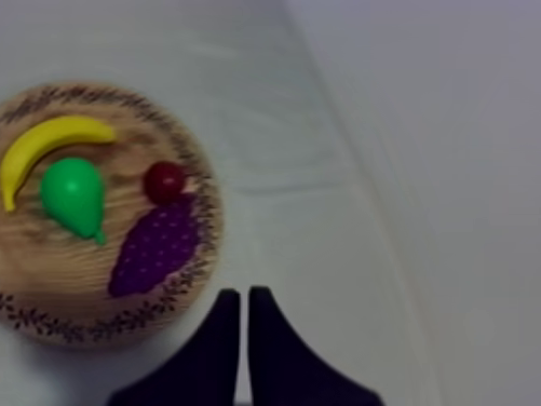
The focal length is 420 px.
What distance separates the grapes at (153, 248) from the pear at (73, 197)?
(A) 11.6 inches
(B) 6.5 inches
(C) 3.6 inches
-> (C)
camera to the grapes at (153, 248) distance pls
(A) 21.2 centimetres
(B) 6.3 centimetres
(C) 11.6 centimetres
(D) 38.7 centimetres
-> (D)
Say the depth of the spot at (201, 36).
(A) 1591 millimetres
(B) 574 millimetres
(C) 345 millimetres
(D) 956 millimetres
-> (B)
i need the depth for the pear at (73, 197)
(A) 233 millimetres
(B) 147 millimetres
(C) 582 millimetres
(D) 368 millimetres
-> (D)
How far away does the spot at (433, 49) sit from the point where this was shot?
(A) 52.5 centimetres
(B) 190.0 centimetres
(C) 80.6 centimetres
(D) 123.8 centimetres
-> (A)
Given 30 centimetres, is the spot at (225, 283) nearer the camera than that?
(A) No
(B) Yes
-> (A)
